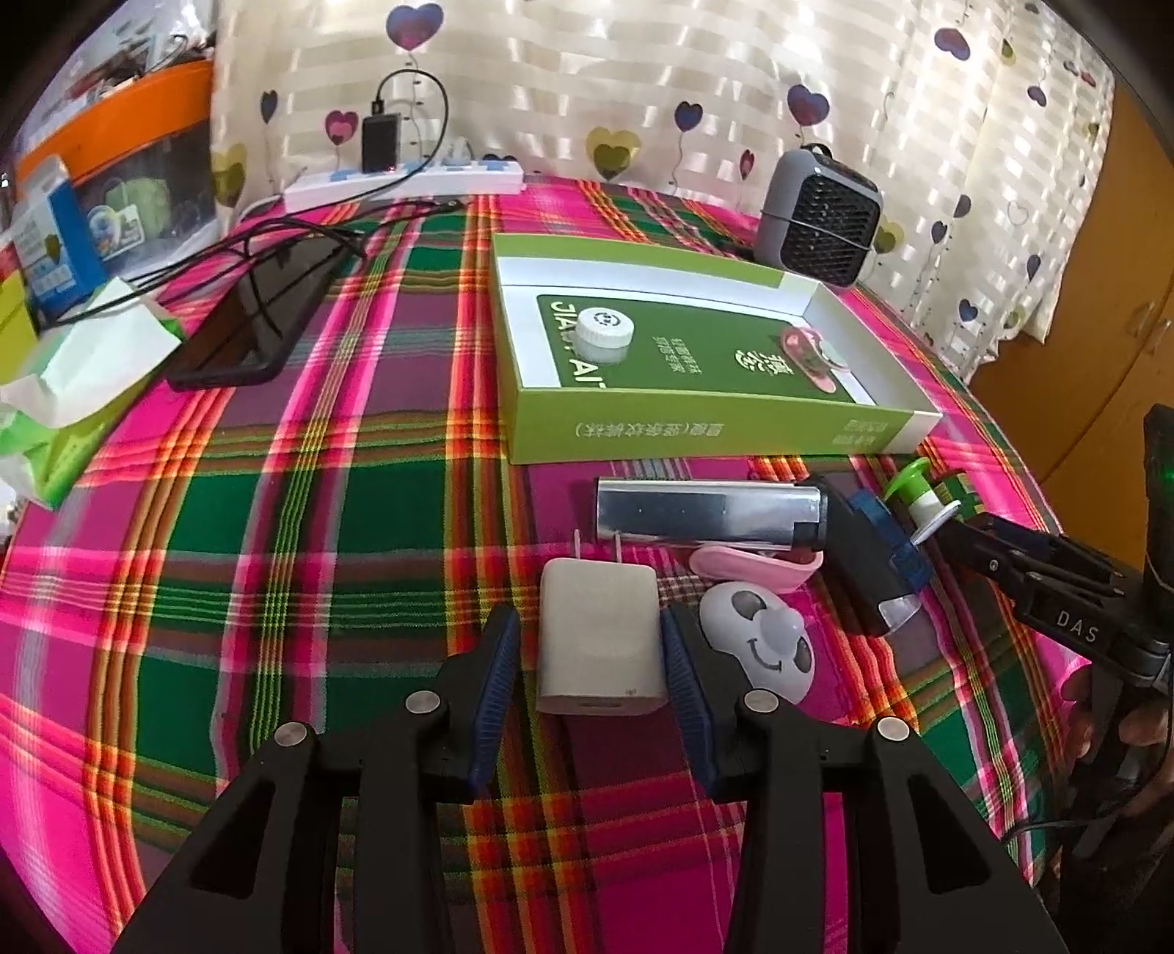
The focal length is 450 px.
<question>If the arm drove the camera straight at either of the white power strip or the white charger at the same speed, which would leave more time to stop before impact?</question>
<answer>the white power strip</answer>
<question>Towing the white power strip and the white charger away from the lens together, is the white power strip the trailing one?</question>
<answer>no</answer>
<question>Should the camera pan left to bring the plaid cloth at pixel [287, 548] to the centre of the shot?</question>
<answer>yes</answer>
<question>If an object sitting exactly at the photo's centre swapped places with the plaid cloth at pixel [287, 548], which way would the plaid cloth at pixel [287, 548] move, right or left?</question>
<answer>right</answer>
